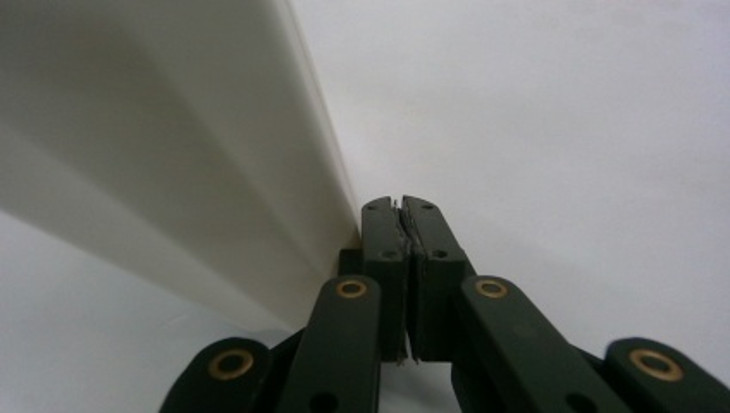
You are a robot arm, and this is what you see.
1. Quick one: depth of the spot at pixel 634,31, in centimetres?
14.5 centimetres
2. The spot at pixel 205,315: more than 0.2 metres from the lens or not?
no
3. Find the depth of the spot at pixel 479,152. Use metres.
0.130 metres
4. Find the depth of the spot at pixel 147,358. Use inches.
4.4 inches
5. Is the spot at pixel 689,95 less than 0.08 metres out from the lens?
no
